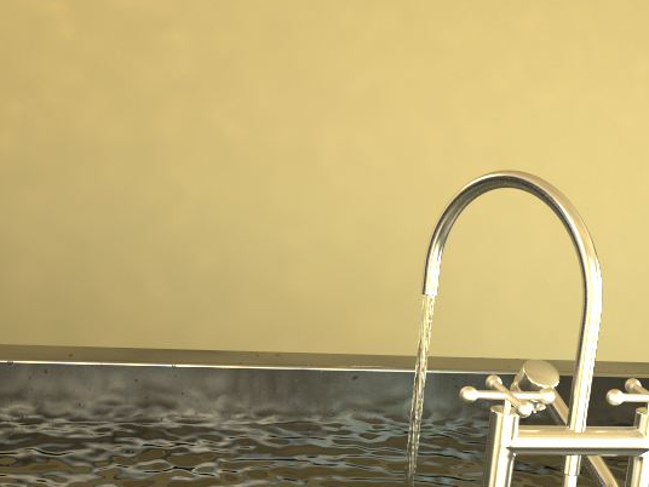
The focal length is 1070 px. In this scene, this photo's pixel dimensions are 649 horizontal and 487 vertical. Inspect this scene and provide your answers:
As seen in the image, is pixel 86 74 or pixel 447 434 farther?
pixel 86 74

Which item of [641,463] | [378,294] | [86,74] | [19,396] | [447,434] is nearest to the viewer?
[641,463]

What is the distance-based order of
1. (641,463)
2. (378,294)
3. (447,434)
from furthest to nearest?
(378,294)
(447,434)
(641,463)

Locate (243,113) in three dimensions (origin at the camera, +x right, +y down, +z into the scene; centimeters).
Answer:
(-32, -51, 429)

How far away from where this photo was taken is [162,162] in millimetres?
4262

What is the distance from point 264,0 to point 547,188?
3.27 m

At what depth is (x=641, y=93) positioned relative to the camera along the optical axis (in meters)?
4.61

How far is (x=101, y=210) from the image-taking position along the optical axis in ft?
13.9

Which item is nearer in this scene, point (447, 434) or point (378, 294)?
point (447, 434)

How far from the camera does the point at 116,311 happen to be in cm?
433

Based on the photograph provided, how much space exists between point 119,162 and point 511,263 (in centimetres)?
170

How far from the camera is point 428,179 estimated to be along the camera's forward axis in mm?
4487

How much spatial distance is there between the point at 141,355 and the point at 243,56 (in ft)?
8.05

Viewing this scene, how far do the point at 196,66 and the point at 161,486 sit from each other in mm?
2767

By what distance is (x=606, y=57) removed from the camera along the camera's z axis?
14.9 feet

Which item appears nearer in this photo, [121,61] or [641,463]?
[641,463]

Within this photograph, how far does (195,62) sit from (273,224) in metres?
0.71

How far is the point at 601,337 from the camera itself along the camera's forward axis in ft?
15.7

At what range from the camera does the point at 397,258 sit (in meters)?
4.52

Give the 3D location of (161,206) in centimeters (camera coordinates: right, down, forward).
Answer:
(-64, -15, 429)

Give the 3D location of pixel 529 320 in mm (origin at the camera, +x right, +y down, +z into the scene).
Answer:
(906, 339, 4690)

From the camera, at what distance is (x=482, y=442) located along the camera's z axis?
2005mm

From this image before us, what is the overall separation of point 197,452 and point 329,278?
266 cm
